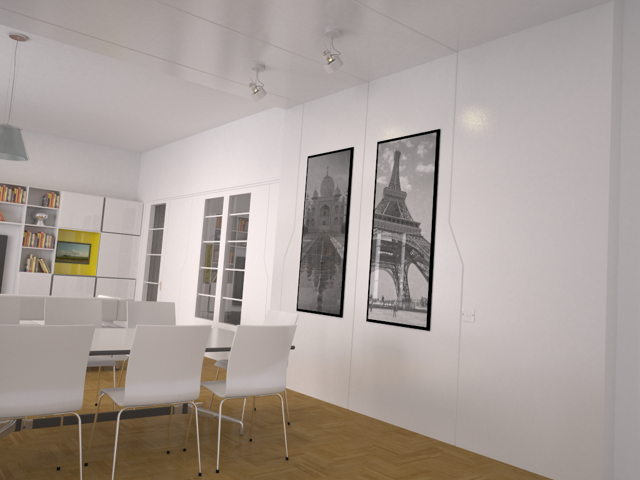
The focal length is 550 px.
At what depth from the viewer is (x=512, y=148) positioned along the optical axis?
14.3ft

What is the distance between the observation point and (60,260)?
394 inches

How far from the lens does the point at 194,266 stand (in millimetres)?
8756

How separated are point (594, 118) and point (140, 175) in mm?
9005

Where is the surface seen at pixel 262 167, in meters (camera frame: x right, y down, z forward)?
(-0.78, -0.82, 7.50)

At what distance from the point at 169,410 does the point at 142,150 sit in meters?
7.49

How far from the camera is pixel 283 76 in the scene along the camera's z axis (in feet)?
18.9

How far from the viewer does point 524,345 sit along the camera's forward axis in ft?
13.4

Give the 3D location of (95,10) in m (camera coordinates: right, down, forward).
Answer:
(-1.84, -1.79, 4.56)

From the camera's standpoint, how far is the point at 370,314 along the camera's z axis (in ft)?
17.5

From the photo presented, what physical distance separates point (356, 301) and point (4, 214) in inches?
278

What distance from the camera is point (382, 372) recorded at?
5.15 meters

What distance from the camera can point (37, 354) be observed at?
2838mm

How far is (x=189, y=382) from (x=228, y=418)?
3.58 ft

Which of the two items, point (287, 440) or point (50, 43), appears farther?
point (50, 43)

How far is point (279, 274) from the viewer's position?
6620 mm

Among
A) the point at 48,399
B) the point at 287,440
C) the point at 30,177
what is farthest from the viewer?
the point at 30,177

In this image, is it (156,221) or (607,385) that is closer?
(607,385)

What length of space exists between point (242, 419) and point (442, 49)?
3.55 meters

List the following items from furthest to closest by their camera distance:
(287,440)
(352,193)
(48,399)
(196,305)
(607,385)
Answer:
(196,305) → (352,193) → (287,440) → (607,385) → (48,399)

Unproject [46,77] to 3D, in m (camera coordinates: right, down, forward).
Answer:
(-3.40, -1.87, 6.89)

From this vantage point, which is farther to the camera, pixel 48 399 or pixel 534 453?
pixel 534 453

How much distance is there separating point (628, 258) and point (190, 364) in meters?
2.96
